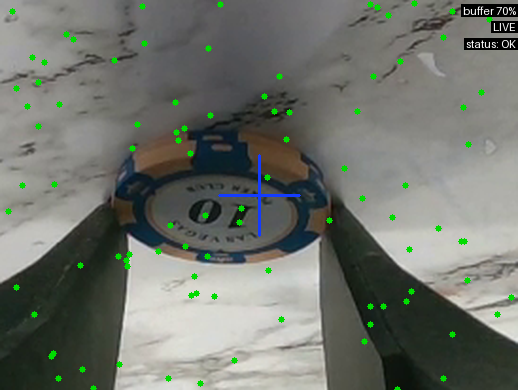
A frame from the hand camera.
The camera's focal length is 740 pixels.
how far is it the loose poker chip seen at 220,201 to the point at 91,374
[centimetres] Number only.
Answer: 4
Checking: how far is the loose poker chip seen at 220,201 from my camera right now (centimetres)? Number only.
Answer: 13
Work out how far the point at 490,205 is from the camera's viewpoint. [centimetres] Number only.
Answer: 15
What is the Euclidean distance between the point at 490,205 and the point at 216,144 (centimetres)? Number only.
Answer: 6
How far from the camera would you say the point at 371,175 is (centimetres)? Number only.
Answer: 14
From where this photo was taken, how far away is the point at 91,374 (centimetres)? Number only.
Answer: 11
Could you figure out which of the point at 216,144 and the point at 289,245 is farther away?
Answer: point at 289,245
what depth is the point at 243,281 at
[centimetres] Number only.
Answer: 18
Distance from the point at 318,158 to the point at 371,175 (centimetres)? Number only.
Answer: 1
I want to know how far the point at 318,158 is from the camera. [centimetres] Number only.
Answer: 13
